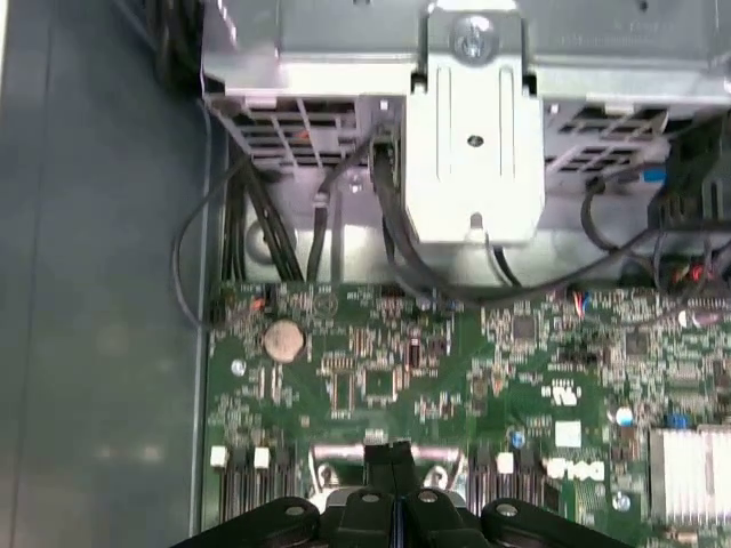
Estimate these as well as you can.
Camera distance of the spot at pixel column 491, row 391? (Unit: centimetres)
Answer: 23.1
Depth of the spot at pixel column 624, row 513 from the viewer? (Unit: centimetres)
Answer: 22.5
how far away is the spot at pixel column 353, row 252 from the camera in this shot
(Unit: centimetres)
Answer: 25.1
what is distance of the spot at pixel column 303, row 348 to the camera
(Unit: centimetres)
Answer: 23.2
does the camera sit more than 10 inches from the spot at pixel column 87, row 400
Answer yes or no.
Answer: No.
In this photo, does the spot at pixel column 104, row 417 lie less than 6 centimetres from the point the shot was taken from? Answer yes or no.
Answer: No.
